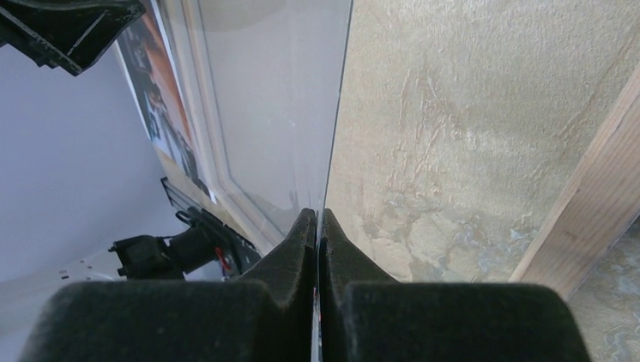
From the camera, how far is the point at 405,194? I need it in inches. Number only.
7.8
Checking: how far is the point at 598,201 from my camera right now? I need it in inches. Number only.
4.6
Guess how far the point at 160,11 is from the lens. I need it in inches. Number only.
15.1
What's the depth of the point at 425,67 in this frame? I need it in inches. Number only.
6.1
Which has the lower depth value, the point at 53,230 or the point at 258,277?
point at 258,277
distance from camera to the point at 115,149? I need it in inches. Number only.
30.0
